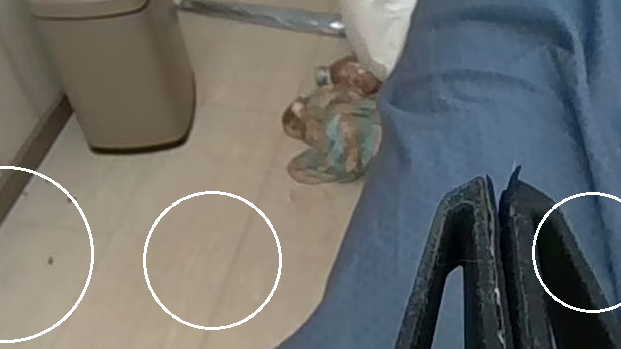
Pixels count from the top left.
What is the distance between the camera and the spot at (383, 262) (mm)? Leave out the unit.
412
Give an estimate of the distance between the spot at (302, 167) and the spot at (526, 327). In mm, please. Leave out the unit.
1109
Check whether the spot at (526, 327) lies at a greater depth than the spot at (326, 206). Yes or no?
No.
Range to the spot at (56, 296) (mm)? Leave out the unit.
1076
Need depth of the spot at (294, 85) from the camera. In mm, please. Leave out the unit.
1321
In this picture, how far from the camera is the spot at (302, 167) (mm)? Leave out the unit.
1197
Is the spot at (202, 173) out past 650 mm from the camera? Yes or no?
Yes.
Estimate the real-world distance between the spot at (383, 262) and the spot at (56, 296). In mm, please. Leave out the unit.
772
